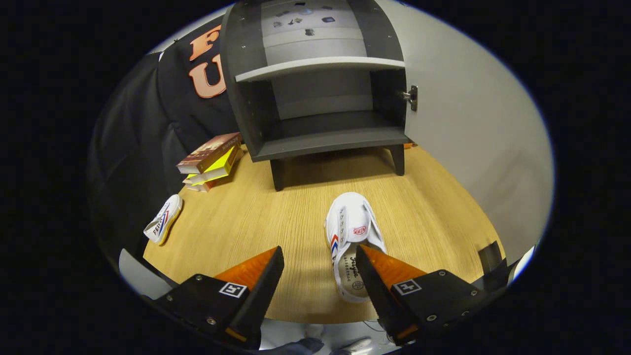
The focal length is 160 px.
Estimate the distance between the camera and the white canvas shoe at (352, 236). Roughly 19.4 centimetres
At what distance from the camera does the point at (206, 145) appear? Roughly 53.1 centimetres
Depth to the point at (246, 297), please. Roughly 6.3 centimetres
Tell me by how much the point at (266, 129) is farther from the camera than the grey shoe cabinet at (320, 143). Roughly 7.0 centimetres
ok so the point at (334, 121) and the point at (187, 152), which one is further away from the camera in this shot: The point at (187, 152)
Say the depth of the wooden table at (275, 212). Roughly 35.6 centimetres
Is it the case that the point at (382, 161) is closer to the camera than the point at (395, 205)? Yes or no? No
